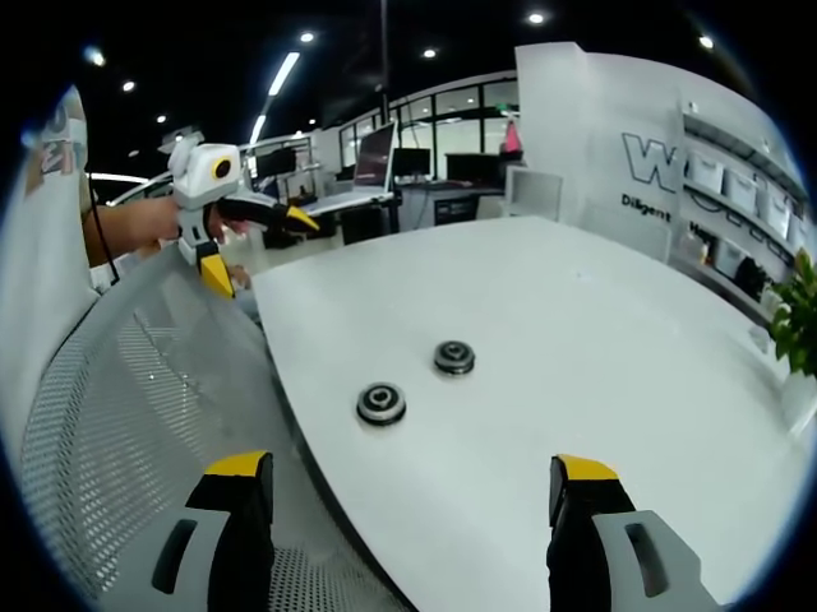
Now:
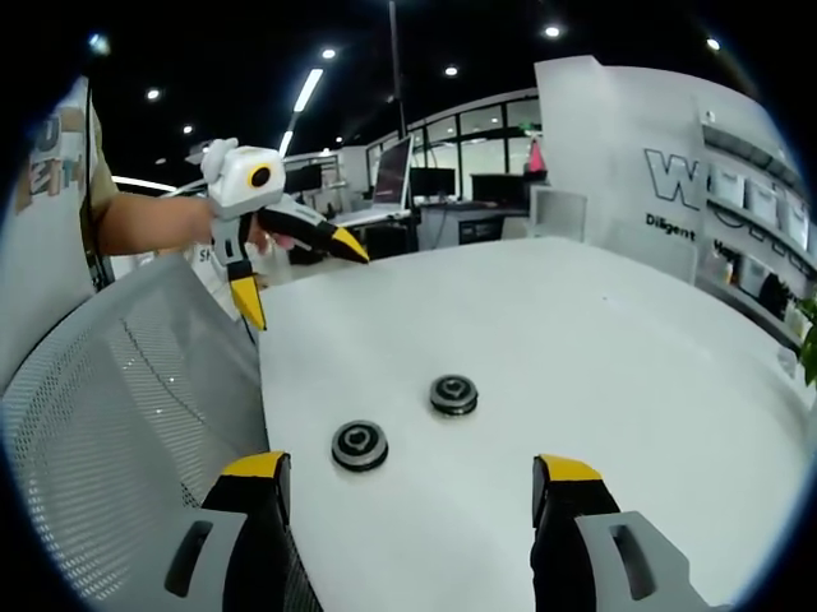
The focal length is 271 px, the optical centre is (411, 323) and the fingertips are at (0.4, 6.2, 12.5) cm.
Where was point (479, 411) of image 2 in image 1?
[477, 371]
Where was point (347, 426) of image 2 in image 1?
[370, 387]
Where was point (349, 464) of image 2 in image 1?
[374, 420]
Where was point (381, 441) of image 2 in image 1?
[400, 399]
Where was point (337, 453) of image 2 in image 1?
[363, 410]
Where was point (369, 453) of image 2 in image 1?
[391, 409]
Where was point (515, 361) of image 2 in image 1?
[503, 329]
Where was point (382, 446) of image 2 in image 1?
[401, 403]
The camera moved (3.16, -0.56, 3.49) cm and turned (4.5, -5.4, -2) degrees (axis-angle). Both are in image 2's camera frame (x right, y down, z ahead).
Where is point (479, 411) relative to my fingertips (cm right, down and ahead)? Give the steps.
Match in image 1: (477, 371)
Lens distortion: too large to triangulate
Depth ~ 23.1 cm
Right of the camera ~ 6.1 cm
Down from the camera ~ 7.9 cm
Offset = (right, down, depth) - fingertips = (6.1, 7.9, 23.1) - (0.4, 6.2, 12.5) = (5.7, 1.7, 10.6) cm
Would the fingertips close on that exact spot? no
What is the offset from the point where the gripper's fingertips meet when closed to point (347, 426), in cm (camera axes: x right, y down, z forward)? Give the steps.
Match in image 1: (370, 387)
Lens distortion: small
With the camera's turn undone = (370, 387) rotated by (-4.5, 5.4, 2) degrees = (393, 408)
Shift in x = 393 - 347 = 46 px
Pixels from centre = 393 - 411 = -18 px
Depth = (focal length * move right - pixels from centre * move ahead) / shift = (271 * 3.16 - (-18) * 3.49) / 46 = (856.36 - (-62.82)) / 46 = 919.18 / 46 = 20.0 cm
Right of the camera ~ -5.1 cm
Down from the camera ~ 8.2 cm
Offset = (right, down, depth) - fingertips = (-5.1, 8.2, 20.0) - (0.4, 6.2, 12.5) = (-5.5, 2.0, 7.5) cm
Would the fingertips close on that exact spot? no
